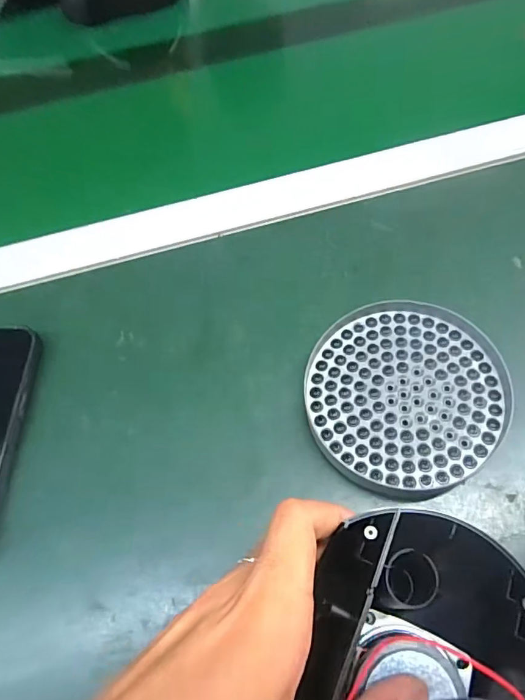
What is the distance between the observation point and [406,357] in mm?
277

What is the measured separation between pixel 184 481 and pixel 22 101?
0.692 m

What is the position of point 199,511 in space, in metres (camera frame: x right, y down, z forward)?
(-0.035, 0.092, 0.265)

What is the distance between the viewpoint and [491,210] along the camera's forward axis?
0.337m

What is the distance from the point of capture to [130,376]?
0.308m

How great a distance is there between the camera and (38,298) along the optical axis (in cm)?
34.4

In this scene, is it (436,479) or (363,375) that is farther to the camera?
(363,375)

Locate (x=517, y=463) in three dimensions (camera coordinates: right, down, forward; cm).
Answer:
(14.3, 6.4, 25.2)

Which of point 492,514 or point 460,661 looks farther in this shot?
point 492,514

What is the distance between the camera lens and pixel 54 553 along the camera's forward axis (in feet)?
0.852

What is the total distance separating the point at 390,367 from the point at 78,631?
21.9 cm

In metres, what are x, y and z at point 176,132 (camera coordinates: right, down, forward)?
(-0.173, -0.443, 1.009)

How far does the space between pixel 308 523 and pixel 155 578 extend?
115 millimetres

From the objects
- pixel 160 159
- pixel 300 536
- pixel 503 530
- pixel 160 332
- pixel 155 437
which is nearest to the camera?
pixel 300 536

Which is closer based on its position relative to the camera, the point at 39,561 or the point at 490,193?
the point at 39,561

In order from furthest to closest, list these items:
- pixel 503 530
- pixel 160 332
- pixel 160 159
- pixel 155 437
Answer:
pixel 160 159
pixel 160 332
pixel 155 437
pixel 503 530

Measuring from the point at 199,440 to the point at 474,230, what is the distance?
0.786ft

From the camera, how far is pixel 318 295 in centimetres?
31.9

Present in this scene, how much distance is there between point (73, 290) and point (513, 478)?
31.1 cm

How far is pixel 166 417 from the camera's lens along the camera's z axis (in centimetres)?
29.5

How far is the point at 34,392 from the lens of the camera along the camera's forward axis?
302 millimetres

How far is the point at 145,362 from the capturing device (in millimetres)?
312

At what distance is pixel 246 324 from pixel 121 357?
8.4cm
